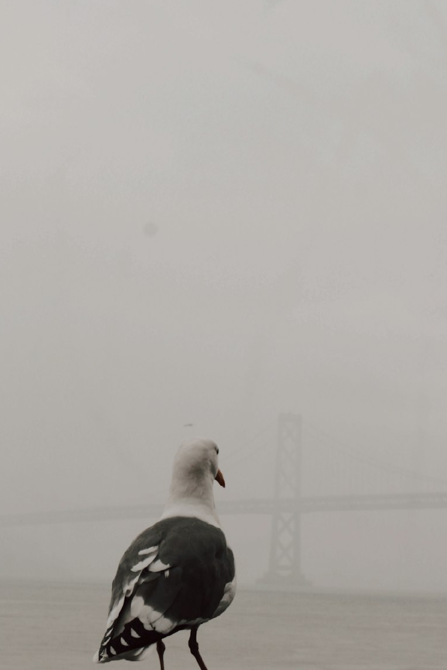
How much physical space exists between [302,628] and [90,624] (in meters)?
9.17

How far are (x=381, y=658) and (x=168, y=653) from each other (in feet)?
20.6

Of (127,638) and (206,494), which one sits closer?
(127,638)

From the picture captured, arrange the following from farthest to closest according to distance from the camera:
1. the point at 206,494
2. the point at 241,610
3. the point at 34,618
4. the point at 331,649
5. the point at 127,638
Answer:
the point at 241,610 > the point at 34,618 > the point at 331,649 > the point at 206,494 > the point at 127,638

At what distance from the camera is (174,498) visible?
8.98ft

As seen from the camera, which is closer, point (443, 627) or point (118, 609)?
point (118, 609)

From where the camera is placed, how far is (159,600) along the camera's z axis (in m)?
2.41

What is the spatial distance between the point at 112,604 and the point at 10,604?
74185 millimetres

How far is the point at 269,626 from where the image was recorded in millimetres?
56960

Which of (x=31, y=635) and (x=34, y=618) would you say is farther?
(x=34, y=618)

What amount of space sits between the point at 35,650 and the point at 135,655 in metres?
36.6

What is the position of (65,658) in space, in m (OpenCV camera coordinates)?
(-4.15, 8.49, 34.48)

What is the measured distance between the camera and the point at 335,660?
1413 inches

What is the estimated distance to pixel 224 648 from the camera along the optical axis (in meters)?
41.6

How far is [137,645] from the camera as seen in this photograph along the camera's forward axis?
2325mm

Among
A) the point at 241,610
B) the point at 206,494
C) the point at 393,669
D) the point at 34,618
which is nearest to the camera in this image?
the point at 206,494

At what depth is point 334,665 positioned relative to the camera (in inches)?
1336

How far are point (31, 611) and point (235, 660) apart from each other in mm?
32744

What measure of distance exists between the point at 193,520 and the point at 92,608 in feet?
227

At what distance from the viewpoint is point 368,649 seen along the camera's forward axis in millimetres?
42598

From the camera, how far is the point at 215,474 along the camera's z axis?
9.21ft

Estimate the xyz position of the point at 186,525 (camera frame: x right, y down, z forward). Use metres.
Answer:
(-0.08, 0.38, 2.63)

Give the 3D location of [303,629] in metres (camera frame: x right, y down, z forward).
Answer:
(3.34, 12.38, 54.93)
